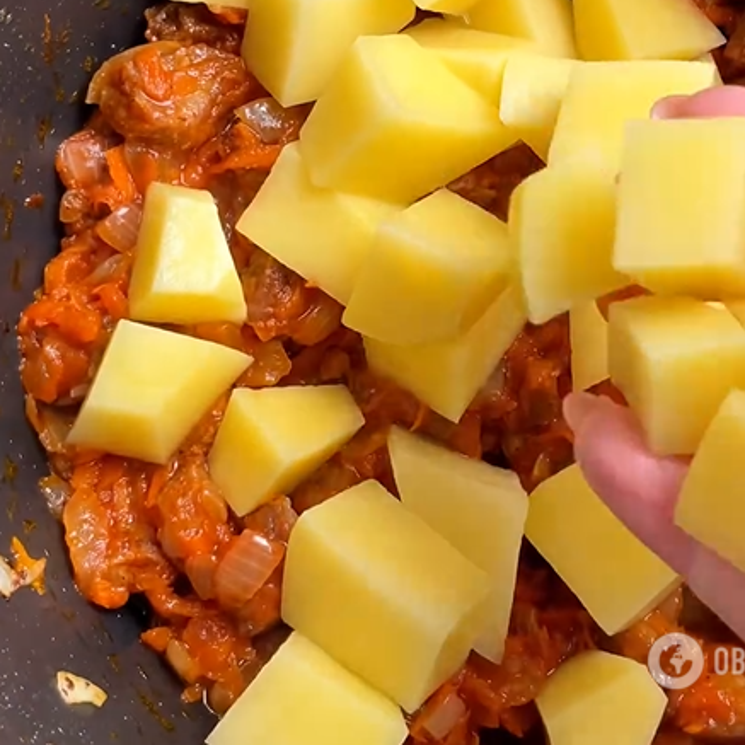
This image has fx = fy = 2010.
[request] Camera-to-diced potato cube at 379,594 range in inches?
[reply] 12.8 inches
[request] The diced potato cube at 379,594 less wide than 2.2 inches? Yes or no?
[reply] Yes
